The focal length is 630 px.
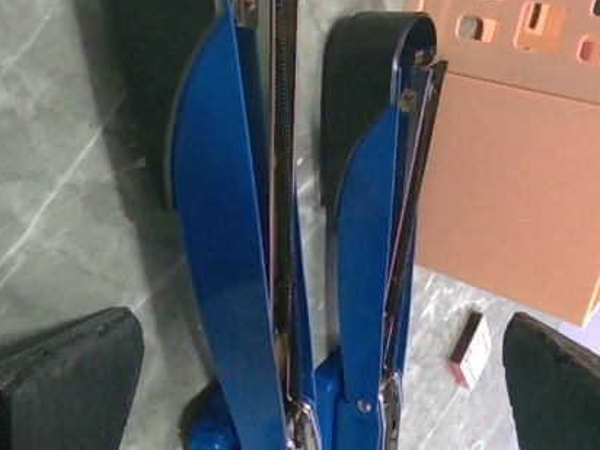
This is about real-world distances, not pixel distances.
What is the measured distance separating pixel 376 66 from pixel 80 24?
0.083 meters

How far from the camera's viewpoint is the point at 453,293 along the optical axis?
1.238ft

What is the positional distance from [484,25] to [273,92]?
11.6cm

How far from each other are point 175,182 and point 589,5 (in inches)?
5.46

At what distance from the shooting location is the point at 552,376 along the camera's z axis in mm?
108

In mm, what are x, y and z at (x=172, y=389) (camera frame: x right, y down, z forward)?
(-35, 46, 177)

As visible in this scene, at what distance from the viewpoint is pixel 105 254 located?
14.2cm

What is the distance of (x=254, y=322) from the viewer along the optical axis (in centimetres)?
14.5

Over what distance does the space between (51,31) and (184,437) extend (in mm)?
123

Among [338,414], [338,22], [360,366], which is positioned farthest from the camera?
[338,414]

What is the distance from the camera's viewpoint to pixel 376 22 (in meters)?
0.177

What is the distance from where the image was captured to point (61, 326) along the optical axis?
0.138 m

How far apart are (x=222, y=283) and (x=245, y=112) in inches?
1.65

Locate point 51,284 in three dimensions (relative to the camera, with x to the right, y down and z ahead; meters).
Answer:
(-0.051, 0.012, 0.132)

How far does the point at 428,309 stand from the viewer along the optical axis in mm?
346

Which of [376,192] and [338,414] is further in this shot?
[338,414]

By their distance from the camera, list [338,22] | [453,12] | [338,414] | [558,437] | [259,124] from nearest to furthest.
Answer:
[558,437] → [259,124] → [338,22] → [453,12] → [338,414]

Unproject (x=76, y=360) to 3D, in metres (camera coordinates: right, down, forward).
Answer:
(-0.041, 0.025, 0.117)

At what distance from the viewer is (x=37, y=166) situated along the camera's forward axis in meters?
0.121

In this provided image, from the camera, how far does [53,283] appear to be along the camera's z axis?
133 millimetres

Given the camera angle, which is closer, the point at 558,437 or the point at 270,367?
the point at 558,437

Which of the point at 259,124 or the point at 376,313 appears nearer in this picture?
the point at 259,124
